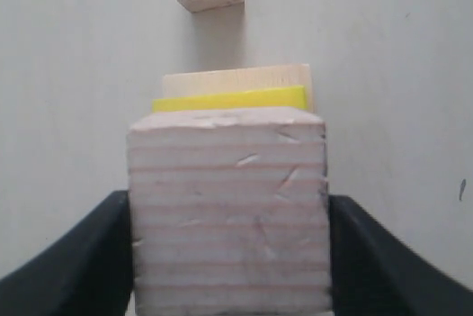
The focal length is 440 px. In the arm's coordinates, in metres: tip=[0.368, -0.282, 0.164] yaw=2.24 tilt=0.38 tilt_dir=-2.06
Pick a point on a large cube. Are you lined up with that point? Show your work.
Large cube: pixel (227, 184)
Going straight down, the gripper lands at: (237, 225)
Error right in the image ≈ -0.001 m
Error up in the image ≈ 0.013 m
Image right, in the arm's axes = (cos(yaw), sin(yaw)) = (cos(2.24), sin(2.24)) = (-0.620, 0.784)
Image up, in the arm's axes = (-sin(yaw), cos(yaw)) = (-0.784, -0.620)
Move = error right × image right + error up × image up = -0.001 × (-0.620, 0.784) + 0.013 × (-0.784, -0.620) = (-0.010, -0.009) m
New position = tip + move = (0.368, -0.282) + (-0.010, -0.009) = (0.358, -0.291) m
Distance to move = √((-0.010)² + (-0.009)²) = 0.013 m
Lined up (within 0.02 m)? 0.013 < 0.02, so yes
